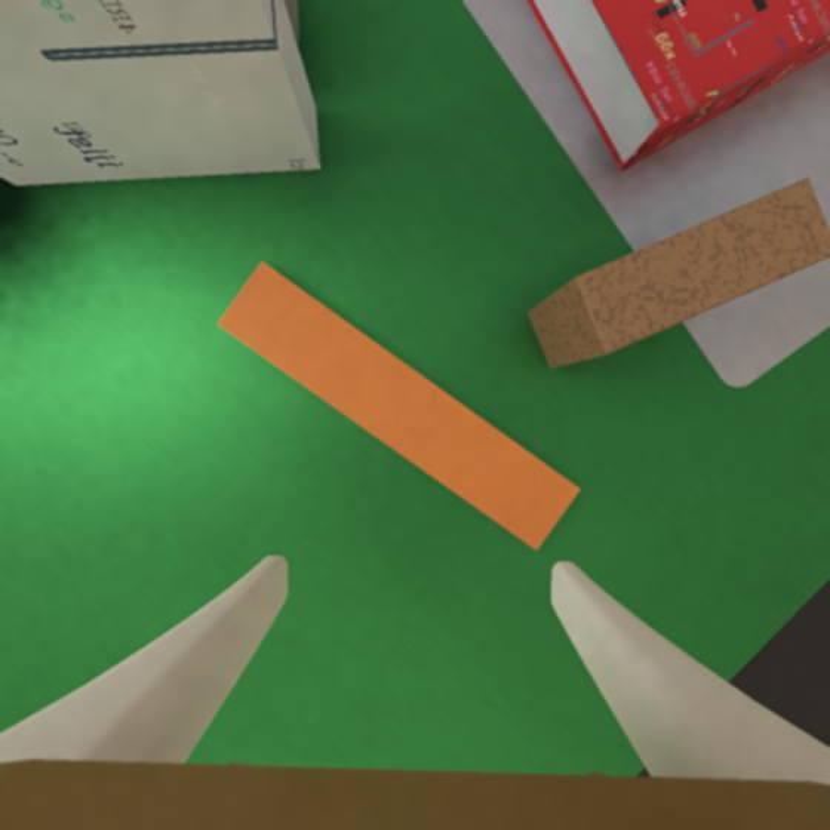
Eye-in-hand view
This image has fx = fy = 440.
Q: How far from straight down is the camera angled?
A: 2°
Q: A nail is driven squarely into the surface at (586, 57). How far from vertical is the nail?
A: 90°
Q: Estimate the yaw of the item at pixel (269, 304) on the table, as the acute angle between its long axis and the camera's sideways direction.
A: 35°
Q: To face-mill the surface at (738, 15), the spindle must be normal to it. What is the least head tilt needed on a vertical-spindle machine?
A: 0°
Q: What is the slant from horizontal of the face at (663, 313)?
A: 0°
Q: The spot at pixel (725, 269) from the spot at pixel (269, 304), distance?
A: 156 millimetres
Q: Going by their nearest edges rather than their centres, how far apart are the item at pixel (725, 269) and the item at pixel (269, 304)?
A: 34 millimetres
